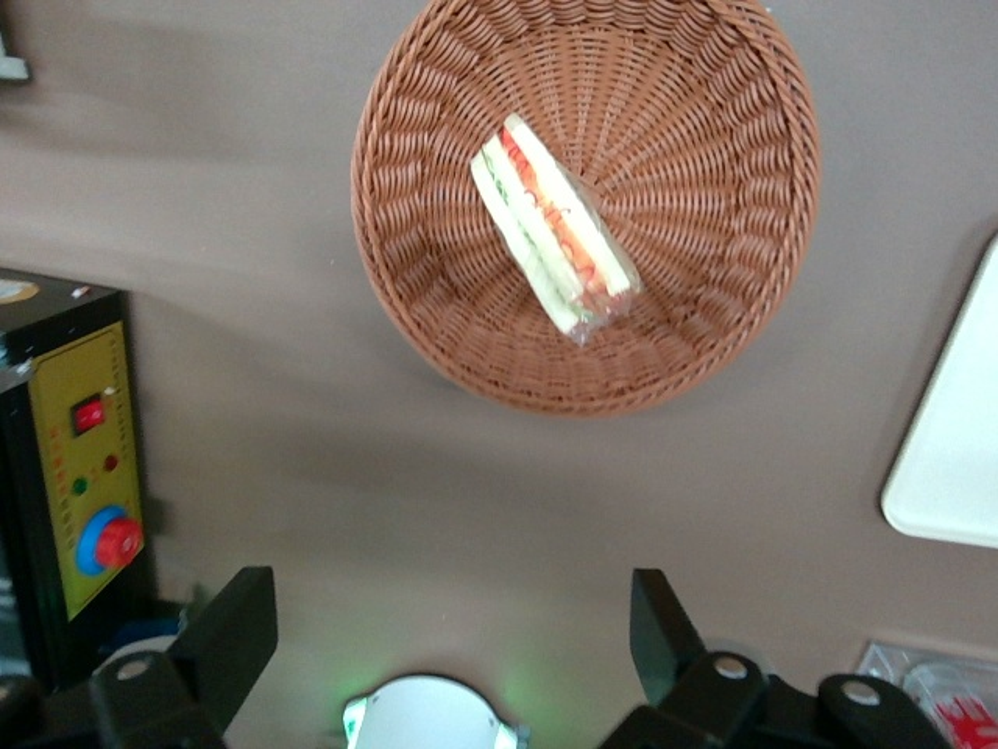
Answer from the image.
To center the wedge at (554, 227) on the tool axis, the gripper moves 1.7 in right and 4.3 in up.
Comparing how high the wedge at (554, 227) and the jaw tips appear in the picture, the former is higher.
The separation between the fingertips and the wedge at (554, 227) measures 9.4 in.
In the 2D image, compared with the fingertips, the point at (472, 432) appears higher.
